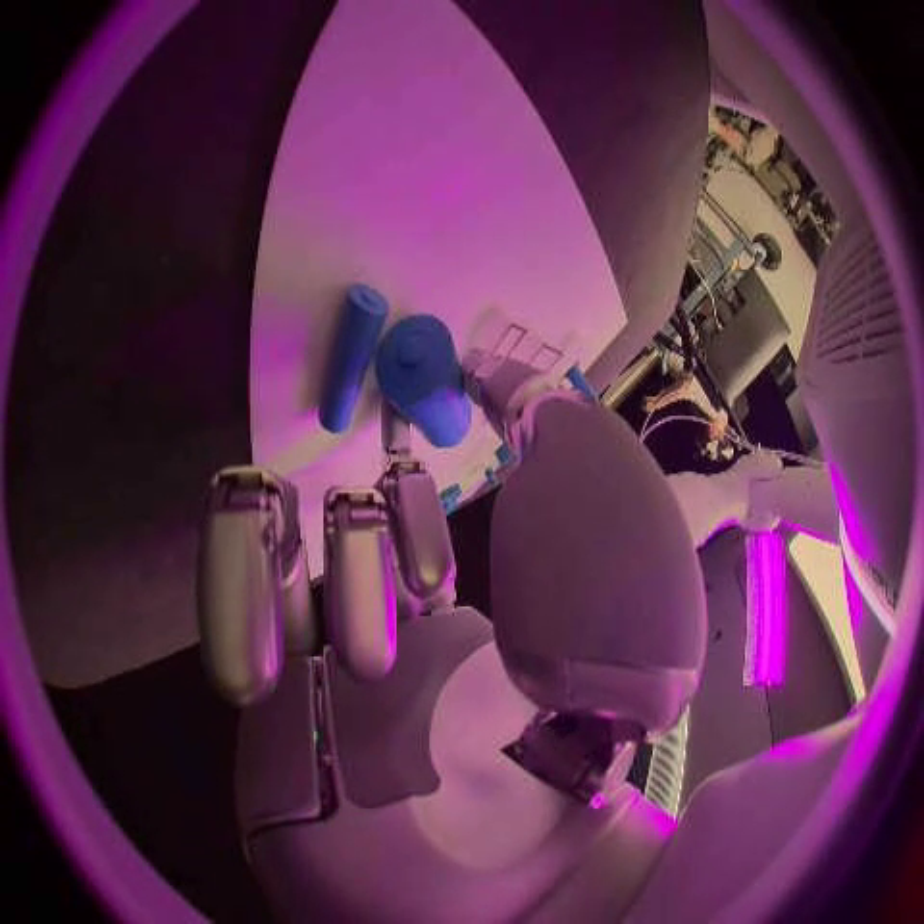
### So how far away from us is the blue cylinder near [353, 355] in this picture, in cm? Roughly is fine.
Approximately 8cm.

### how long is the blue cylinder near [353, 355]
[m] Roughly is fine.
Approximately 0.05m.

